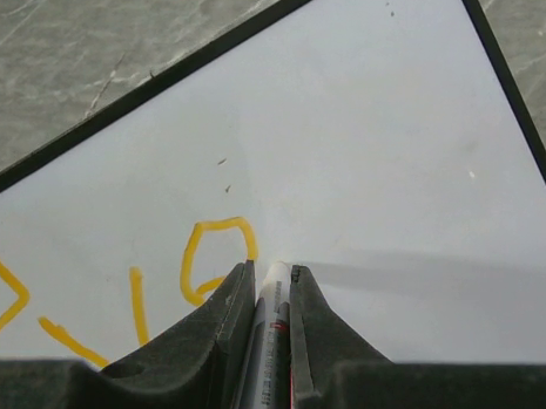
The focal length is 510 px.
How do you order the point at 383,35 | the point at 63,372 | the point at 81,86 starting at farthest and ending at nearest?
the point at 81,86
the point at 383,35
the point at 63,372

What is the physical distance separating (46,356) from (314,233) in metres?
0.109

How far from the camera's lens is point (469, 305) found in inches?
7.71

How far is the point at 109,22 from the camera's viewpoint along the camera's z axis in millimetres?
569

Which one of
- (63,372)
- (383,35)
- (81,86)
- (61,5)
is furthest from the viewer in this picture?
(61,5)

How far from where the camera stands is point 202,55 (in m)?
0.182

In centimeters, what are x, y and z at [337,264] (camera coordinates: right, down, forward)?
(2.4, 2.3, 19.1)

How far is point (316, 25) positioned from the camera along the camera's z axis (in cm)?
18.4

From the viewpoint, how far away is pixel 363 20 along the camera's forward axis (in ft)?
0.603

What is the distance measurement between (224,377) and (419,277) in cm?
12.6

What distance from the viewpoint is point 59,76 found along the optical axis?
0.552 meters

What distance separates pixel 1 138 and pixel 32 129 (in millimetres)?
36

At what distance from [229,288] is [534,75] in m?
0.368

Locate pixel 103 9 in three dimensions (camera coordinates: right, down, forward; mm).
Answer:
(-189, -219, 581)

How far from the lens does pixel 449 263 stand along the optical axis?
192 millimetres

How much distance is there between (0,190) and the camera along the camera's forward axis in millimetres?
180

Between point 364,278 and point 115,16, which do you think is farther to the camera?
point 115,16

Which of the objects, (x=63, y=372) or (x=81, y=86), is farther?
(x=81, y=86)

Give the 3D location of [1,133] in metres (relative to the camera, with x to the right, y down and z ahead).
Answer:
(-0.280, -0.074, 0.537)

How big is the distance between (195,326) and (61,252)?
0.350 feet

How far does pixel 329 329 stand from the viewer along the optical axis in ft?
0.312

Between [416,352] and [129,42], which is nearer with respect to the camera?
[416,352]

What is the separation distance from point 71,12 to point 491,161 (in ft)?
1.819
